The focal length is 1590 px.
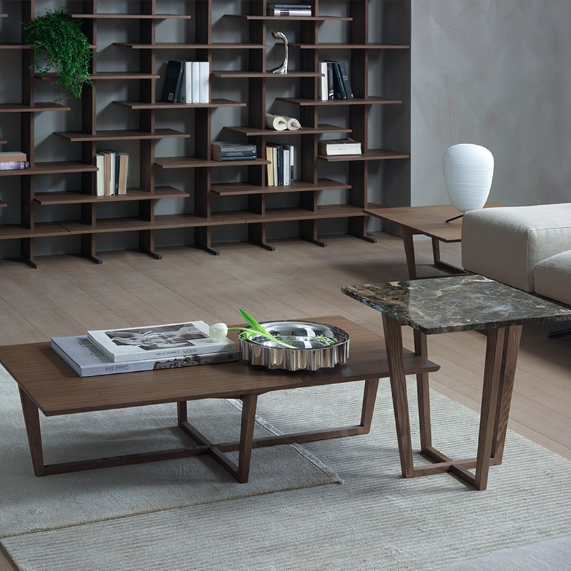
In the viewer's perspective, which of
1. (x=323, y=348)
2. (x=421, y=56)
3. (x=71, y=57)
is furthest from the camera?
(x=421, y=56)

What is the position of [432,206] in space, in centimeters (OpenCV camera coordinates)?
(84, -45, 911)

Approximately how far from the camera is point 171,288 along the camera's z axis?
26.8 feet

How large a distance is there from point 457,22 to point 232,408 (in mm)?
5420

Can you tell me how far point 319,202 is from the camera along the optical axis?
34.5 ft

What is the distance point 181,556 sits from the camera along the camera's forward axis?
3664 mm

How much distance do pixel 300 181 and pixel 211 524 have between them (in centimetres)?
639

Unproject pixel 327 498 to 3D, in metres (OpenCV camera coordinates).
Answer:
(0.11, 0.56, 4.19)

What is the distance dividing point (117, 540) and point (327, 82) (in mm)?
6428

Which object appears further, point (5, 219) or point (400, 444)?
point (5, 219)

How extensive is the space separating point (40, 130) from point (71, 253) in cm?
80

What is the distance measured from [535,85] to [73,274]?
12.1 ft

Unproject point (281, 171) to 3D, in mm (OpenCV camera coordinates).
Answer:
(-23, -703, 9832)

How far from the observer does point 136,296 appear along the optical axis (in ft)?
26.0

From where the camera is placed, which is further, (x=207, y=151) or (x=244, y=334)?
(x=207, y=151)

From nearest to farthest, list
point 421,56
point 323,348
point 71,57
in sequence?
point 323,348 → point 71,57 → point 421,56

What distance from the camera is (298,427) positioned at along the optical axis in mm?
5022

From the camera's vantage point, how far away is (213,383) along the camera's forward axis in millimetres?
4105

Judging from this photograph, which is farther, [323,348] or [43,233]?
[43,233]

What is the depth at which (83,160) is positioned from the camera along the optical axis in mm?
9225

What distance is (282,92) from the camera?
10.1m

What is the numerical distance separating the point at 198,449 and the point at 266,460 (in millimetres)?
201

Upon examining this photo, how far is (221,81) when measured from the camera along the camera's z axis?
974 cm
